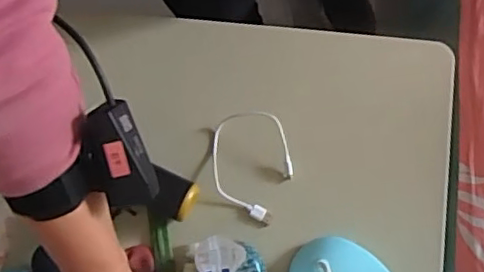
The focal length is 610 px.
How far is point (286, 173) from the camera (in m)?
0.70
